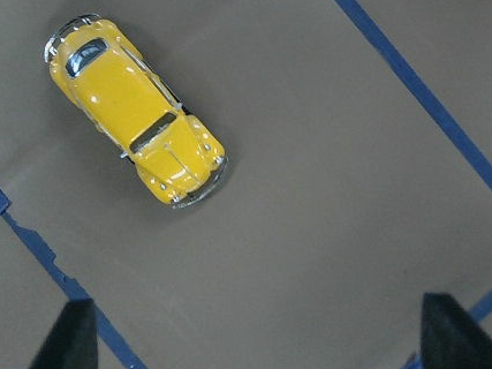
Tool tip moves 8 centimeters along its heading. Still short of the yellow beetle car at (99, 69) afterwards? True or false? True.
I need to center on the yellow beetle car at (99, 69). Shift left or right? left
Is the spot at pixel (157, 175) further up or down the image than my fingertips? Up.
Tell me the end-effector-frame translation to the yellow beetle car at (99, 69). Left 7.4 centimeters, up 6.8 centimeters, forward 13.6 centimeters.
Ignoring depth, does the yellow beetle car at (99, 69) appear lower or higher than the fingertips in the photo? Higher.
